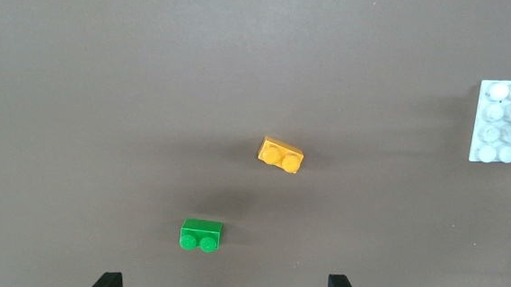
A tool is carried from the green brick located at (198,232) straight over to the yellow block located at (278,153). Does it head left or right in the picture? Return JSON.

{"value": "right"}

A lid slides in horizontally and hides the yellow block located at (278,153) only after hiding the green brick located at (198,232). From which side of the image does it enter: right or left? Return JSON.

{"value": "left"}

